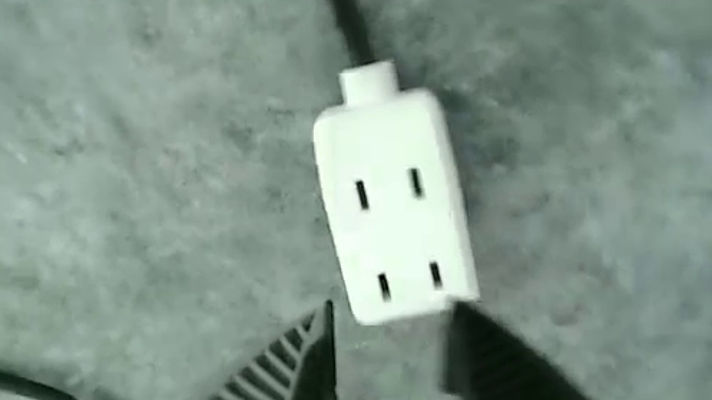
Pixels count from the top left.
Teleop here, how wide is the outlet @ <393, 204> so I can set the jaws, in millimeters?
About 29 millimeters.
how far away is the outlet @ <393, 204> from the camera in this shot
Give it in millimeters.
I'd say 137 millimeters.
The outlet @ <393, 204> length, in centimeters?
About 5.4 centimeters, I think.
